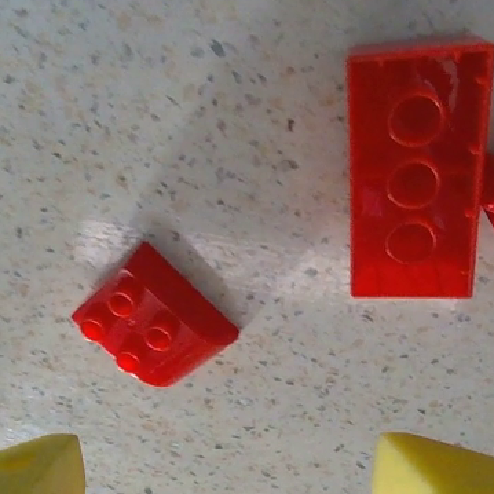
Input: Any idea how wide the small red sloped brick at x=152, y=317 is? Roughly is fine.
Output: I'd estimate 4 centimetres.
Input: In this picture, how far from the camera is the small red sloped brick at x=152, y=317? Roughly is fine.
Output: It's 17 centimetres away.
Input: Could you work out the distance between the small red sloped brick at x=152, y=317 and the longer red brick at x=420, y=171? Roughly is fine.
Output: My estimate is 9 centimetres.
